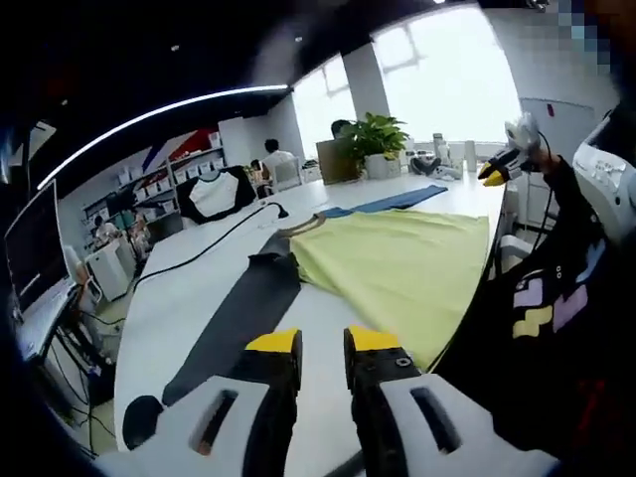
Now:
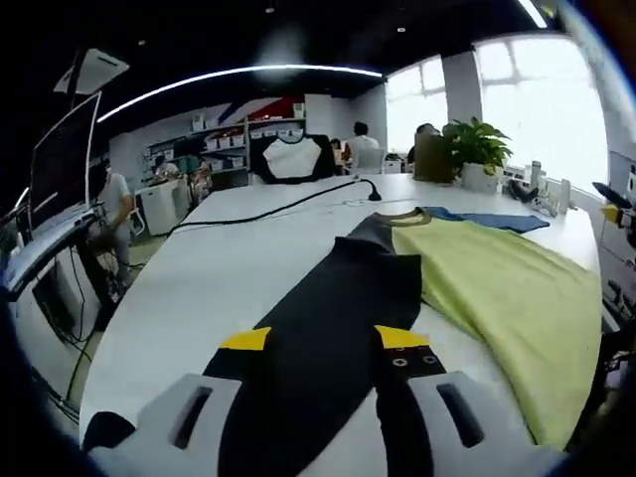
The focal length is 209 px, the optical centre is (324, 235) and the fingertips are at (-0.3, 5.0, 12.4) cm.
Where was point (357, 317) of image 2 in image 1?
[261, 314]
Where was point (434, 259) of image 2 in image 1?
[318, 253]
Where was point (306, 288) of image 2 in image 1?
[229, 303]
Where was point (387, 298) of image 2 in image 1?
[280, 292]
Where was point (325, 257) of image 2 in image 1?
[243, 274]
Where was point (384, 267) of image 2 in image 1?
[280, 269]
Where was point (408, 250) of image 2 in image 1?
[300, 252]
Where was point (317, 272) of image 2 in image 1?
[237, 287]
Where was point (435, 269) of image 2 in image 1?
[316, 260]
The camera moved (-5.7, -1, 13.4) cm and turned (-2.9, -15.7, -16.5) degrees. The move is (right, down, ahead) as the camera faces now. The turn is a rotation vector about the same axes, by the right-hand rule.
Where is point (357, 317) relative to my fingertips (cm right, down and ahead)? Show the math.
Same point in image 1: (261, 314)
Lens distortion: too large to triangulate
Estimated depth ~ 17.1 cm
Right of the camera ~ 2.8 cm
Down from the camera ~ 7.1 cm
From the fingertips = (right, down, depth) - fingertips = (2.8, 7.1, 17.1) - (-0.3, 5.0, 12.4) = (3.1, 2.1, 4.7) cm
Would closing now pinch that exact spot? no
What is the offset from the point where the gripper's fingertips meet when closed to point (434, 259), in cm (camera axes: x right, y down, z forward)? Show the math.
Same point in image 1: (318, 253)
Lens distortion: too large to triangulate
Estimated depth ~ 23.3 cm
Right of the camera ~ 13.7 cm
Down from the camera ~ 3.0 cm
From the fingertips = (right, down, depth) - fingertips = (13.7, 3.0, 23.3) - (-0.3, 5.0, 12.4) = (14.0, -2.0, 10.9) cm
Would closing now pinch that exact spot? no
